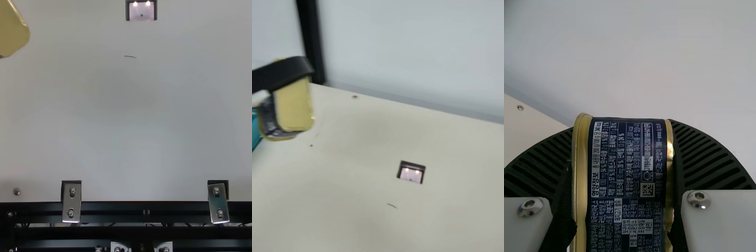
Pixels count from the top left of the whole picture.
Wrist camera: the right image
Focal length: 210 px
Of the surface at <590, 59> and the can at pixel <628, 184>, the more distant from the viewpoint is the surface at <590, 59>.
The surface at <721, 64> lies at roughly 52.8 cm from the camera.
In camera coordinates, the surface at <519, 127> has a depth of 47.1 cm.
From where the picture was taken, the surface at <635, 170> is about 10.0 cm away.
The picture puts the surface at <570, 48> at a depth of 49.9 cm.
